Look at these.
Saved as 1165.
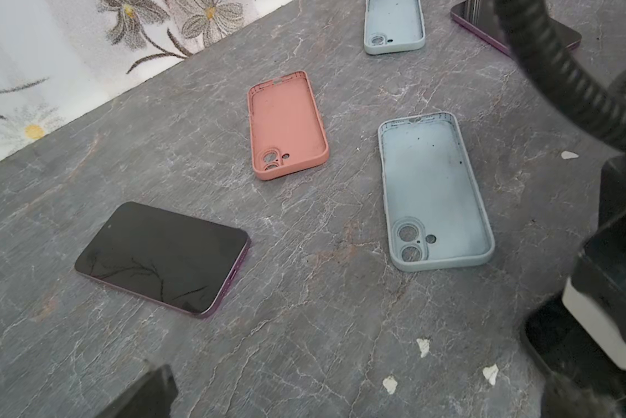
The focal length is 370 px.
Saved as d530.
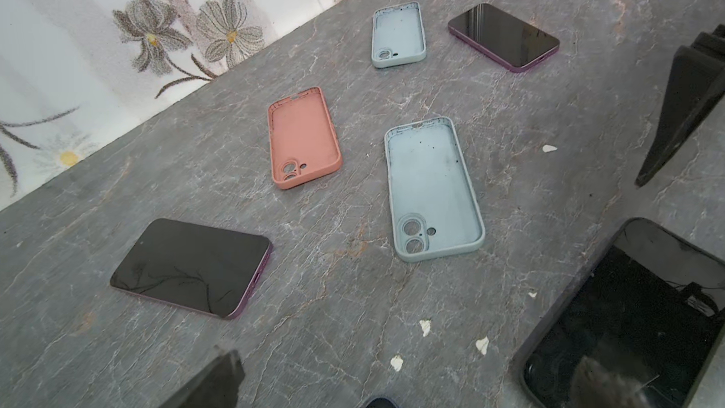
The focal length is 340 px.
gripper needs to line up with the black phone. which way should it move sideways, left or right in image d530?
Right
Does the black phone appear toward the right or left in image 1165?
Left
